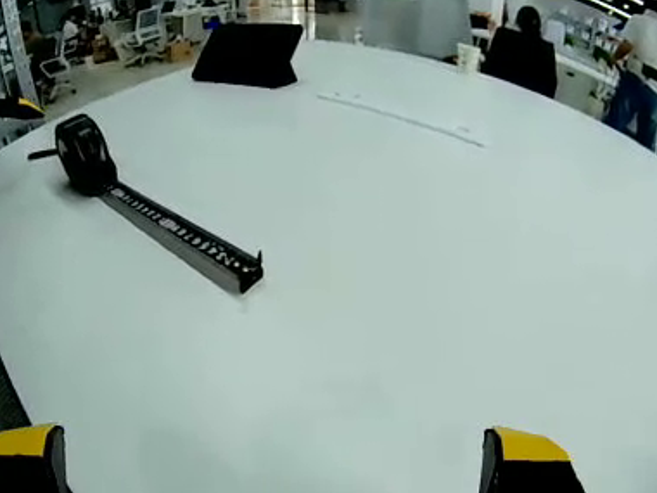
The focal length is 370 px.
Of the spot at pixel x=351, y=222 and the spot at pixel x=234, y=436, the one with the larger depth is the spot at pixel x=351, y=222.
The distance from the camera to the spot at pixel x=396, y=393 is 0.20 m.
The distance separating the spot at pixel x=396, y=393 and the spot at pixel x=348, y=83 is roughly 0.57 m.
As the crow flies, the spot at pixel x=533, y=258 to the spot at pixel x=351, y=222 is 0.17 m.
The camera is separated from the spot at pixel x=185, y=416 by 0.18 m.
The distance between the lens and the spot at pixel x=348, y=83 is 0.63 m.
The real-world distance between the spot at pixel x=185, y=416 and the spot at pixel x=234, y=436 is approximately 0.03 m.
